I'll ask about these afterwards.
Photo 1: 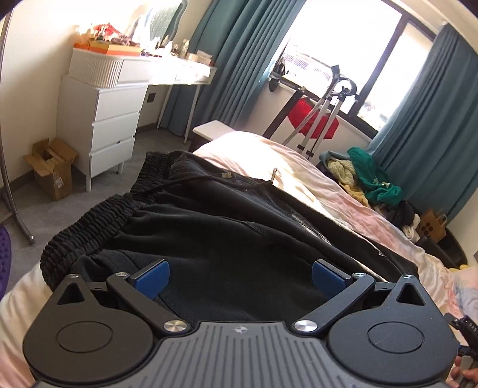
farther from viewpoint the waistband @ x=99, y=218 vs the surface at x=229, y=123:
The surface at x=229, y=123.
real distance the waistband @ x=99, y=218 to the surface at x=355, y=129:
2.07 meters.
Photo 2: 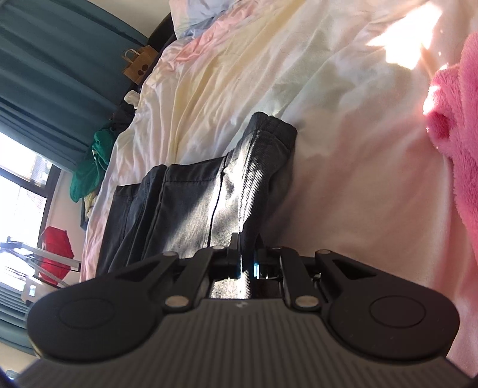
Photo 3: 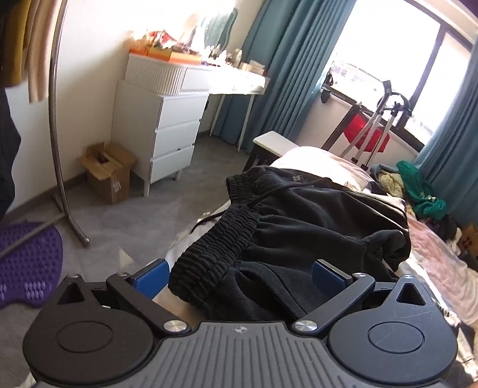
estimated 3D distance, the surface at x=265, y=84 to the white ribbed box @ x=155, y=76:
1.13 meters.
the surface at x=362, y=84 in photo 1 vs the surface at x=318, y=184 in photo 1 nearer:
The surface at x=318, y=184 in photo 1.
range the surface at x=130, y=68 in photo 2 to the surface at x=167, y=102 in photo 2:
1.24 meters.
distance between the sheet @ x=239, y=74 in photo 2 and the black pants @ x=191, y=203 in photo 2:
0.20 meters.
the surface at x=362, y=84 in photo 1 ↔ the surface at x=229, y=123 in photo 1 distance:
1.35 meters.
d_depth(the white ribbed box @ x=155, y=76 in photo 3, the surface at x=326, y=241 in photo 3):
0.53 meters.
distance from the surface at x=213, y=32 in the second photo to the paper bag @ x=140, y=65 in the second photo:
1.17 meters.
